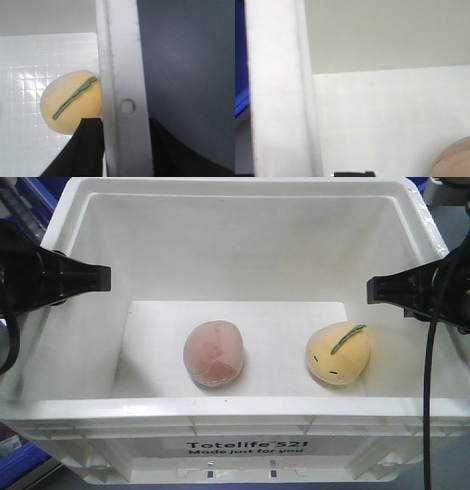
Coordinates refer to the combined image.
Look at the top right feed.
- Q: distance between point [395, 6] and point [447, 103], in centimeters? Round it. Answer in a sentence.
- The actual distance between point [395, 6] and point [447, 103] is close to 13 cm.
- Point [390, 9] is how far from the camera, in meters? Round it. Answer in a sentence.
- Point [390, 9] lies at roughly 0.28 m from the camera.
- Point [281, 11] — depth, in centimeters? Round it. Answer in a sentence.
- From the viewpoint of this photo, point [281, 11] is 10 cm away.
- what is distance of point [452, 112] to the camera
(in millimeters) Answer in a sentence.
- Point [452, 112] appears at a camera distance of 362 mm.
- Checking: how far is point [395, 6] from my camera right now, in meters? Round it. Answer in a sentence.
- The z-distance from the camera to point [395, 6] is 0.27 m.
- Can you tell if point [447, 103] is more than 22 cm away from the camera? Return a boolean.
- true
